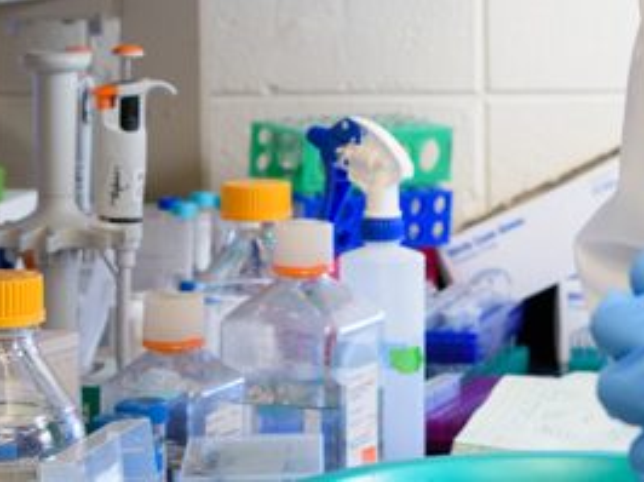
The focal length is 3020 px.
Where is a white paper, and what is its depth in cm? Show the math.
Pixel: (545, 417)
Endpoints: (470, 420), (635, 427)
Size in pixels = sqrt((635 - 470)^2 + (427 - 420)^2) = 165 px
Real size: about 11.2 cm
Distance from the camera = focal length * real size / size in pixels = 3020 * 11.2 / 165 = 205.0 cm
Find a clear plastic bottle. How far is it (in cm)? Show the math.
Pixel: (311, 352)
Endpoints: (282, 224), (340, 468)
Size in pixels = sqrt((340 - 282)^2 + (468 - 224)^2) = 251 px
Real size: about 16.0 cm
Distance from the camera = focal length * real size / size in pixels = 3020 * 16.0 / 251 = 192.5 cm
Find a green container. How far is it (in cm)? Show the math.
Pixel: (306, 161)
Endpoints: (248, 151), (451, 148)
Size in pixels = sqrt((451 - 248)^2 + (151 - 148)^2) = 203 px
Real size: about 18.3 cm
Distance from the camera = focal length * real size / size in pixels = 3020 * 18.3 / 203 = 272.2 cm
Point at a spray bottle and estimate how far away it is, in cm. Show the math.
Pixel: (388, 282)
Endpoints: (366, 119), (410, 458)
Size in pixels = sqrt((410 - 366)^2 + (458 - 119)^2) = 342 px
Real size: about 22.9 cm
Distance from the camera = focal length * real size / size in pixels = 3020 * 22.9 / 342 = 202.2 cm
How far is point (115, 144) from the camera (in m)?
2.051
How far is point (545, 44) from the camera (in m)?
2.814
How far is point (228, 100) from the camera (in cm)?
283.9
